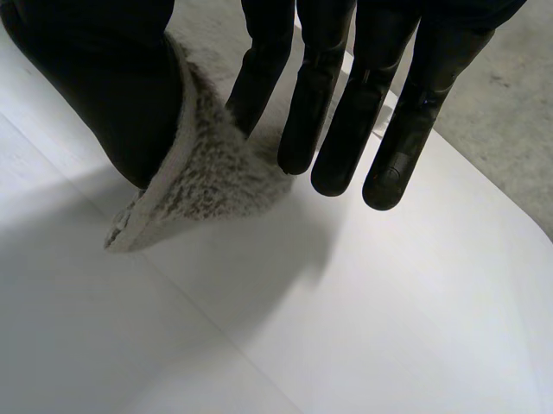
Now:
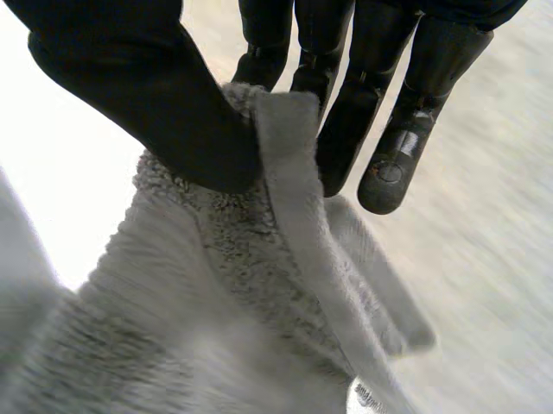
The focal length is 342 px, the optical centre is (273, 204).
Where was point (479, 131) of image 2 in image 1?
out of view
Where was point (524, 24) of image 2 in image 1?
out of view
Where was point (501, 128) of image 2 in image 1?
out of view
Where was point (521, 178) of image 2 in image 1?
out of view
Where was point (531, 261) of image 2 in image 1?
out of view
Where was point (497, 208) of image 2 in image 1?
out of view
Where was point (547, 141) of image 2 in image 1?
out of view
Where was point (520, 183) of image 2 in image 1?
out of view
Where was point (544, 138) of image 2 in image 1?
out of view
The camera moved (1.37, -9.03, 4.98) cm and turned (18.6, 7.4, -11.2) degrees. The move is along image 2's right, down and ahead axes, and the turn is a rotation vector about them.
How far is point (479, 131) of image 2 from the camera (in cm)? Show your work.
Match in image 1: out of view, so can't triangulate
Depth ≈ 51.0 cm
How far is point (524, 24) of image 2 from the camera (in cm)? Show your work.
Match in image 1: out of view, so can't triangulate
Depth ≈ 49.2 cm
